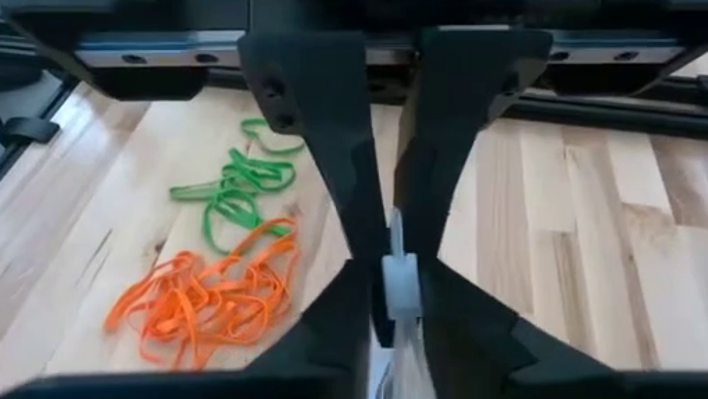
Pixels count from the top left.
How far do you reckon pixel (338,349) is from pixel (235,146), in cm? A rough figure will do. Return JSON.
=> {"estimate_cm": 41}
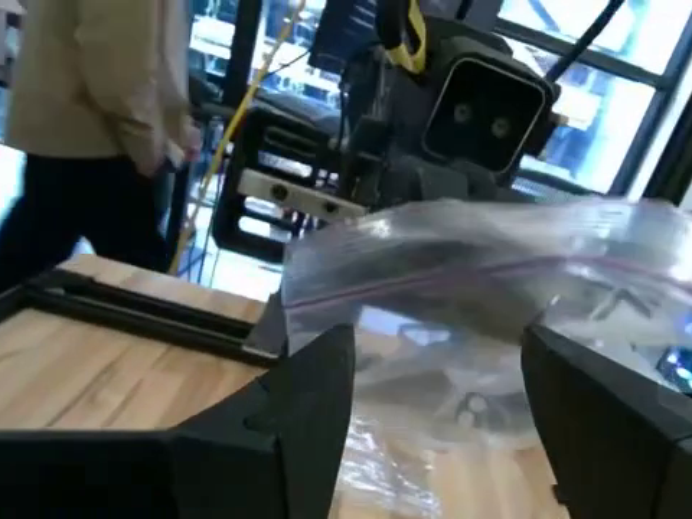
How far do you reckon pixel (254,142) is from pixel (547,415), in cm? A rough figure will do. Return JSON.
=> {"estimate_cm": 15}
